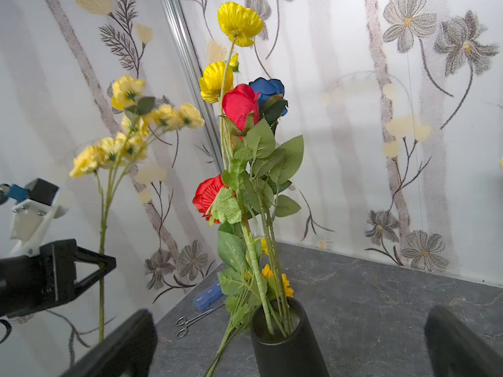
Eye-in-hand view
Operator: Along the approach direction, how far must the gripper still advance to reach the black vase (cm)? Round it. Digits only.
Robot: 13
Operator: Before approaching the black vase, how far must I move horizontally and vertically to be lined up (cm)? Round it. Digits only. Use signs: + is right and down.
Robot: [1, 24]
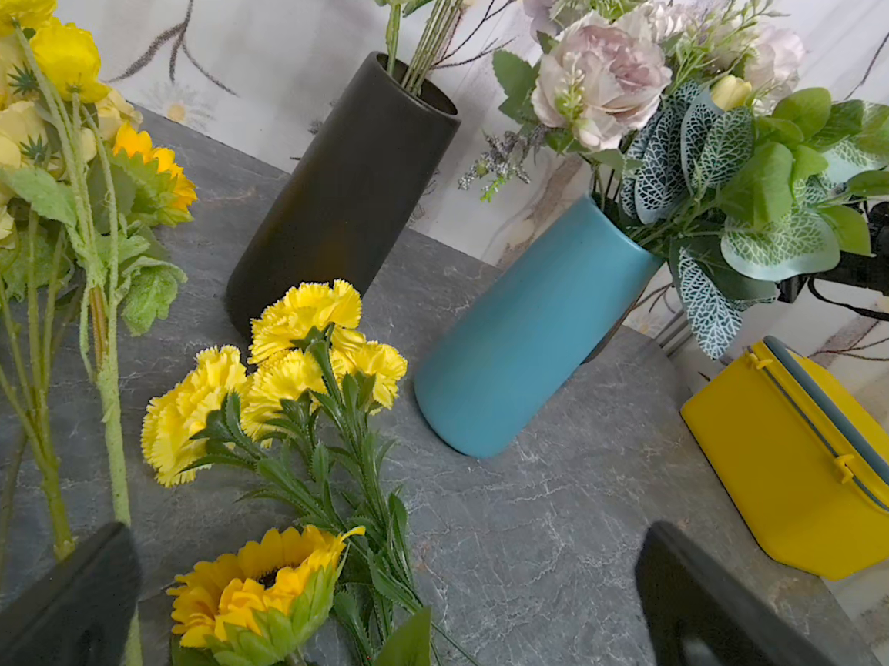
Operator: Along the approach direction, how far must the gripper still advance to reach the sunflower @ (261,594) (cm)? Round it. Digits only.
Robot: 7
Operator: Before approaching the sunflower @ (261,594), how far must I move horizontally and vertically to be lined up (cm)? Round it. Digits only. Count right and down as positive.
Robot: [-5, 13]
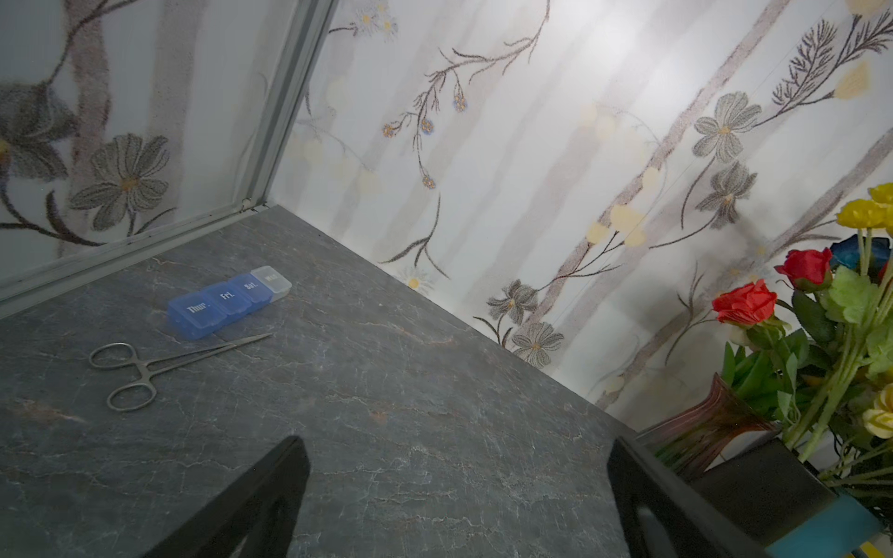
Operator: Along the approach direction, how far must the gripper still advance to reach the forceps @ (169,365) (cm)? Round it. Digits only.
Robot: 13
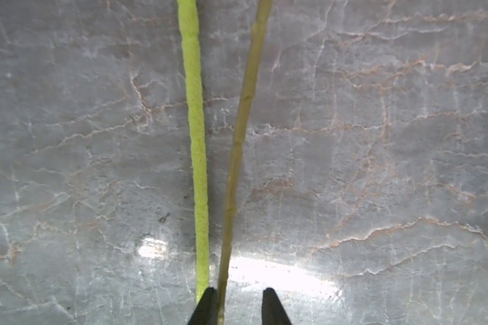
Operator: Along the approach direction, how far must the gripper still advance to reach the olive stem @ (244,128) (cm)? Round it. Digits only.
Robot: 4
